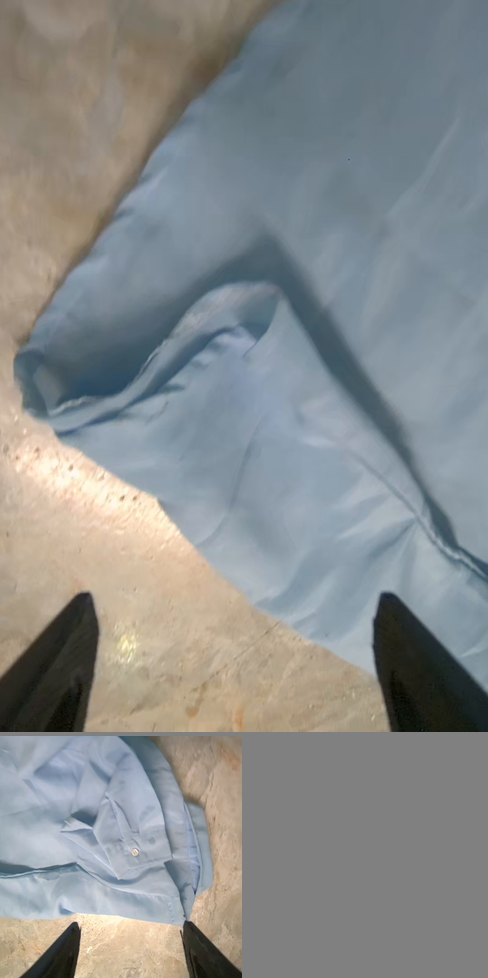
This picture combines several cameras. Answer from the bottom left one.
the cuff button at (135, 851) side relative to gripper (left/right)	Right
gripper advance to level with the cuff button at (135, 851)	17.1cm
